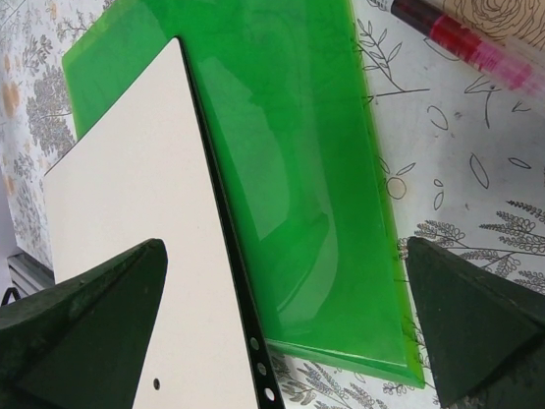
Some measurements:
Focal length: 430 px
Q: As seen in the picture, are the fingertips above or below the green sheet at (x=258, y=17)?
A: Below
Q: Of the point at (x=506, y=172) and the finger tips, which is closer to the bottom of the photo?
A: The finger tips
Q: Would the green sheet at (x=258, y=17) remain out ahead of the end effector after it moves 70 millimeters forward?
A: Yes
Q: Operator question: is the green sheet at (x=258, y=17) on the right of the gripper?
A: No
